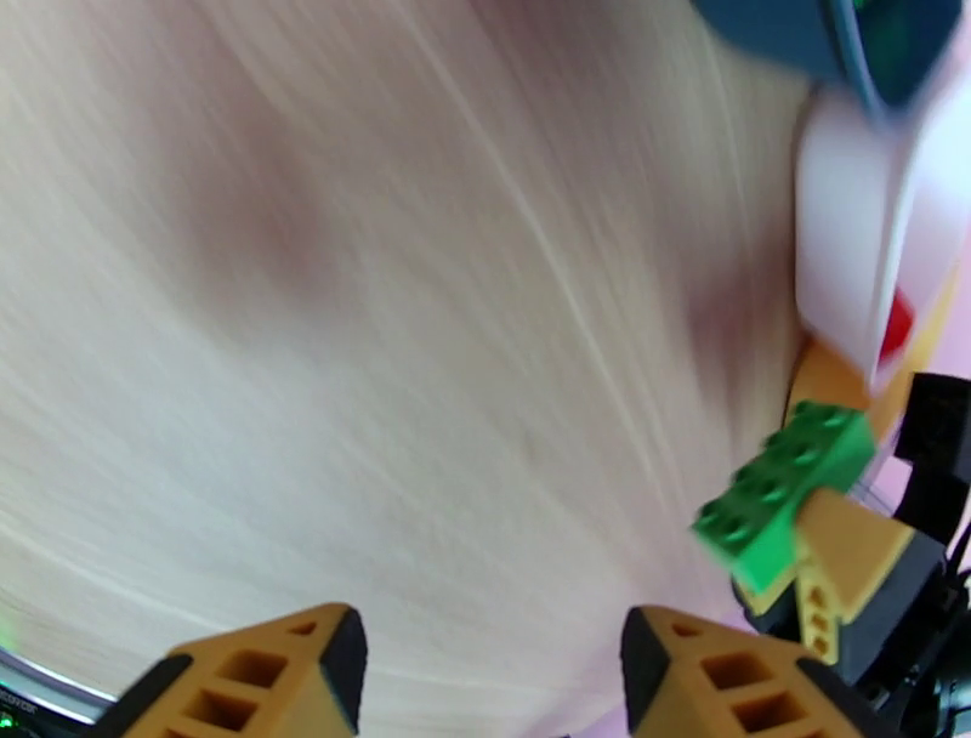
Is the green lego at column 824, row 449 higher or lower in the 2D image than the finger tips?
higher

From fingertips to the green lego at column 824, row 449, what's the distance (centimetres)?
10.8 cm

